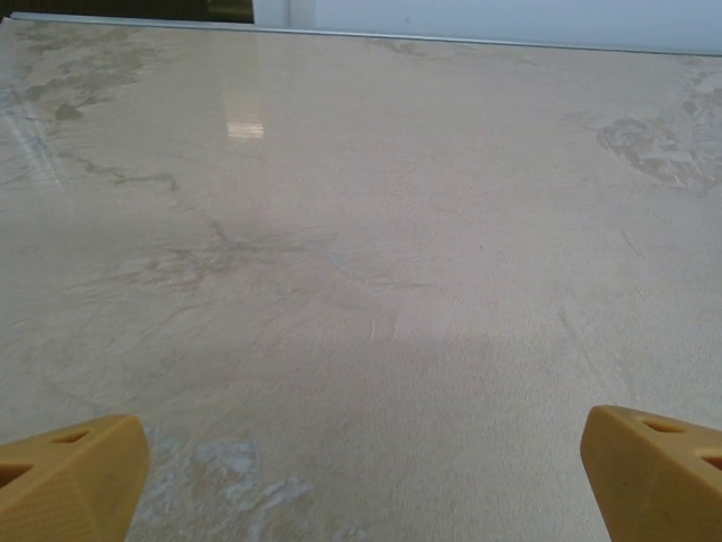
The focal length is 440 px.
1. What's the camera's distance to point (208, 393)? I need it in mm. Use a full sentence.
The distance between the lens and point (208, 393) is 173 mm.
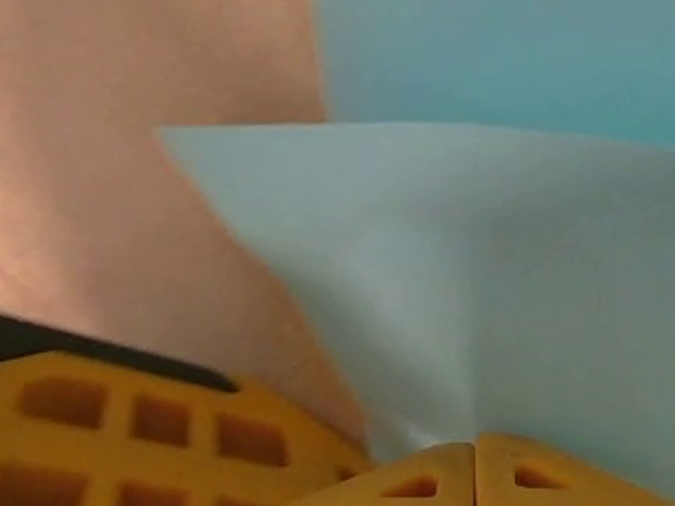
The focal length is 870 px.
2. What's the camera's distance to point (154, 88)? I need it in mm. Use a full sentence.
The distance between the lens and point (154, 88) is 133 mm.
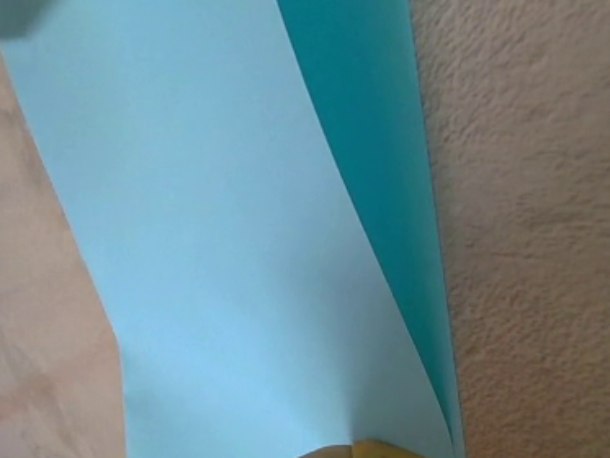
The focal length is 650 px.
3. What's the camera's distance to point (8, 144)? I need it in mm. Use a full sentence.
The distance between the lens and point (8, 144) is 157 mm.
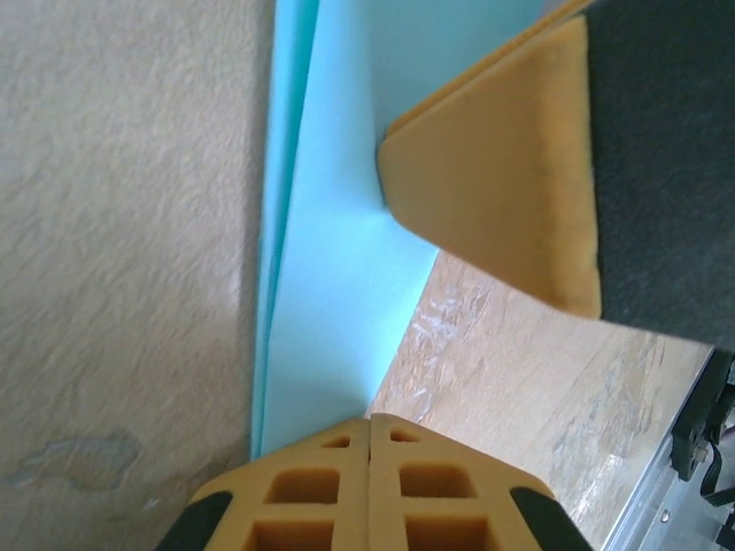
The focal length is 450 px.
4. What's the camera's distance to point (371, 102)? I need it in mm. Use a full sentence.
The distance between the lens and point (371, 102) is 75 mm.
